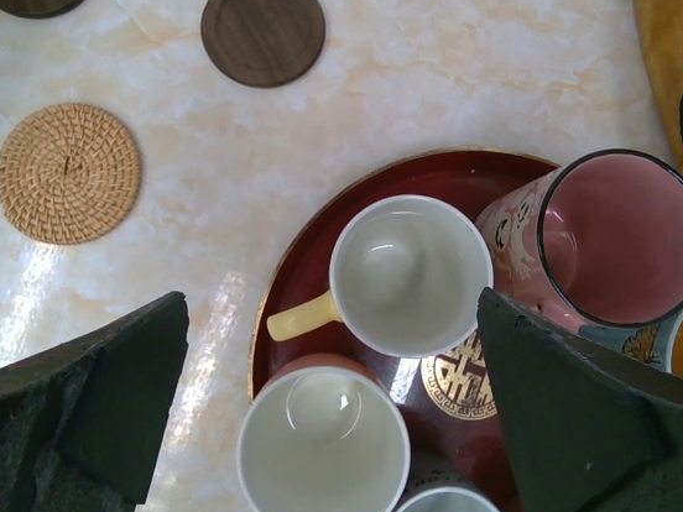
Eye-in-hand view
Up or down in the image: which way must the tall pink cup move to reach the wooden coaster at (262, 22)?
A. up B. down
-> A.
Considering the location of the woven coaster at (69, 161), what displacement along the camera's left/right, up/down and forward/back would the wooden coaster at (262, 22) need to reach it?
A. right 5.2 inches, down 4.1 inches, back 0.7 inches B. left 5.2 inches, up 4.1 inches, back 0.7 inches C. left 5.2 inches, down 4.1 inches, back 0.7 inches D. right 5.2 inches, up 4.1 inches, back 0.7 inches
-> C.
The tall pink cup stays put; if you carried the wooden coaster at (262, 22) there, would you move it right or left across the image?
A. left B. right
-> B.
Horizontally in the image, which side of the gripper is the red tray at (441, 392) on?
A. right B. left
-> A.
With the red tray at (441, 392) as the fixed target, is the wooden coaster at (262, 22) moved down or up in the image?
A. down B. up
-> A.
